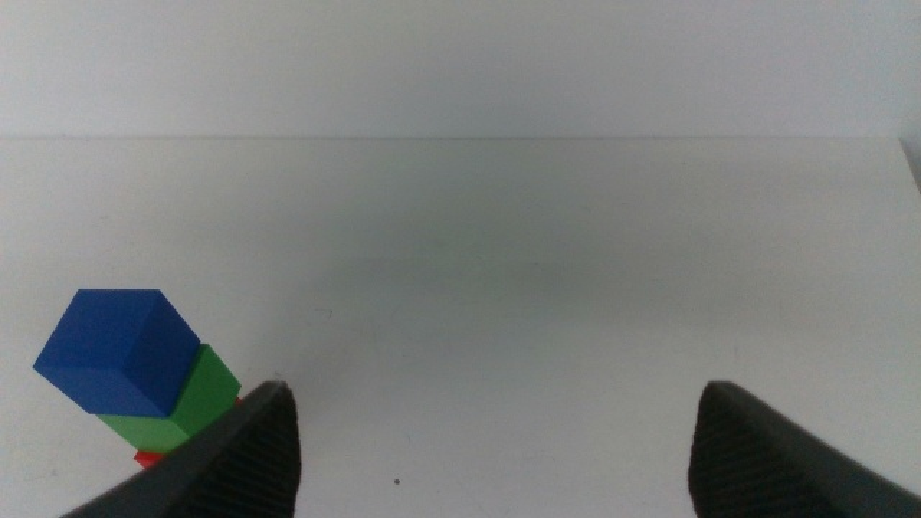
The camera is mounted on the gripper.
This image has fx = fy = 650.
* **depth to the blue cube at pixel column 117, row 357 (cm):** 33
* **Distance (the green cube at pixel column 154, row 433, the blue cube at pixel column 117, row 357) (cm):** 7
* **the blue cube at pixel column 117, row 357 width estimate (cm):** 7
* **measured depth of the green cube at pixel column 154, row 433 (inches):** 15
